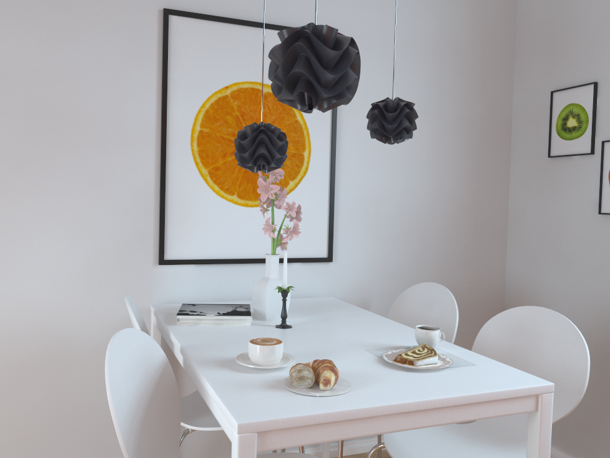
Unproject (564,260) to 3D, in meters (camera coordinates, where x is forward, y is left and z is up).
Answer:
(2.68, -1.23, -0.15)

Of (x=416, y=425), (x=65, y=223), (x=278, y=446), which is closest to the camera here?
(x=278, y=446)

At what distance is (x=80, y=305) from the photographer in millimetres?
2180

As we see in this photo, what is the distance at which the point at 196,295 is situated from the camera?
237 centimetres

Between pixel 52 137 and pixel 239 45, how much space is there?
859mm

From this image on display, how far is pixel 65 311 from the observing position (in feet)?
7.09

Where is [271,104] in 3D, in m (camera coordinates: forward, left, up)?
(2.44, 0.15, 0.55)

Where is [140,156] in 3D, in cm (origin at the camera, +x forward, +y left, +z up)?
(224, 68, 30)

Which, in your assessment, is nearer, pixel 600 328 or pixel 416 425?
pixel 416 425

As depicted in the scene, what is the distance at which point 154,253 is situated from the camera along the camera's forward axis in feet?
7.49

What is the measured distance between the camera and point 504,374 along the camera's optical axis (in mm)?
1485

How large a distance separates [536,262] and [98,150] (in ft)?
7.05

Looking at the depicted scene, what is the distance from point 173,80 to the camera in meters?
2.26

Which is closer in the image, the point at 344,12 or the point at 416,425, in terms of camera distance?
the point at 416,425

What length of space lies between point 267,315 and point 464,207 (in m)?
1.37

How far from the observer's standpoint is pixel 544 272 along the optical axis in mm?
2788

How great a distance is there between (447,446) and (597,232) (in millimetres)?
1311

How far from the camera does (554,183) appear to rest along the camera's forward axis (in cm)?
273

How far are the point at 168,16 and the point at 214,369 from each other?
1511 mm

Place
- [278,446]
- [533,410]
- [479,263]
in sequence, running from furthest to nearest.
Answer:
[479,263] > [533,410] > [278,446]

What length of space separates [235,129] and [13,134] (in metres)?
0.87

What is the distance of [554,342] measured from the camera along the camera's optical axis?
187 cm

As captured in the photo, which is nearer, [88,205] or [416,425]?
[416,425]
